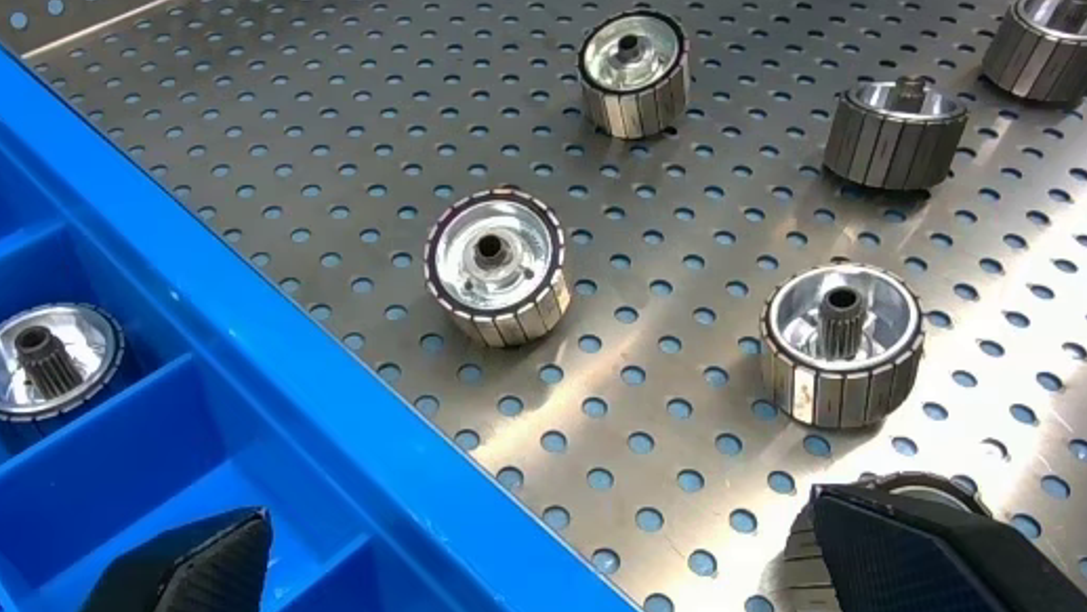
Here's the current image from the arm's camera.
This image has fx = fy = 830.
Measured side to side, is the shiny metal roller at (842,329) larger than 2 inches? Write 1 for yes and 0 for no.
0
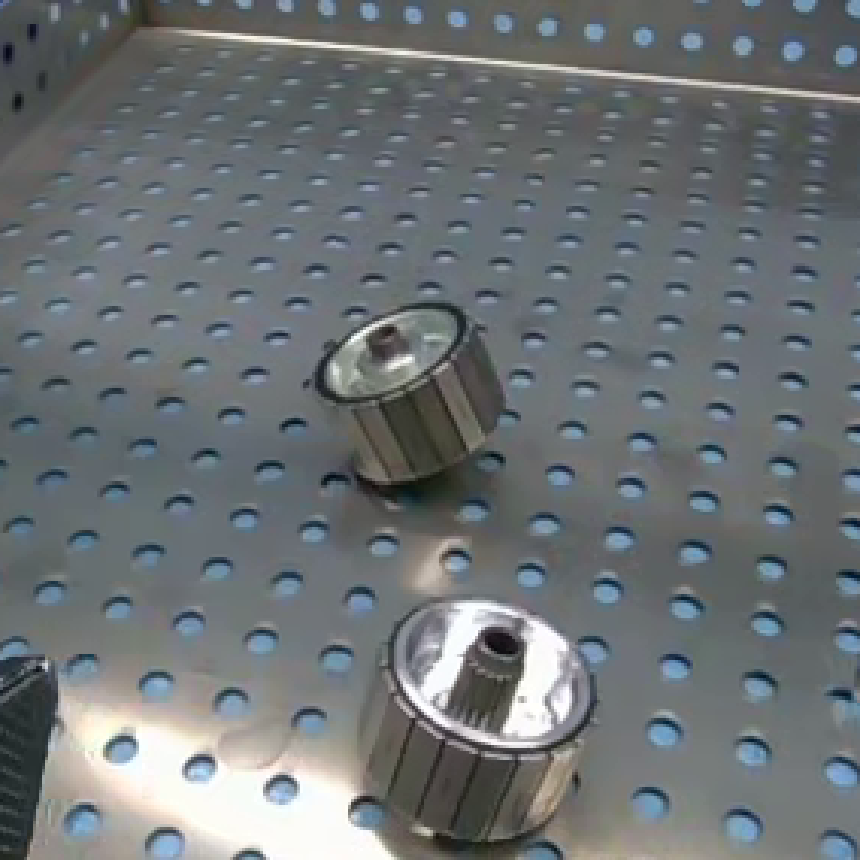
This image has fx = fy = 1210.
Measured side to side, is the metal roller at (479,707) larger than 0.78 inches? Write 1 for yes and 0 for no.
1
